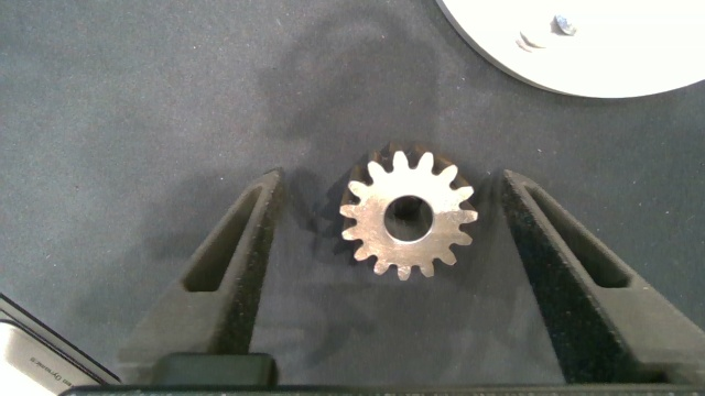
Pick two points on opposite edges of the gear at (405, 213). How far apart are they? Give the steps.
True size: about 3.5 cm
Edge pixels: (344, 200), (459, 226)
Size in the image = sqrt((459 - 344)^2 + (226 - 200)^2) = 118 px
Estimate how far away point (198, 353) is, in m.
0.063
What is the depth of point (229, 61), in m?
0.119
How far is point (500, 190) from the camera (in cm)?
12.7
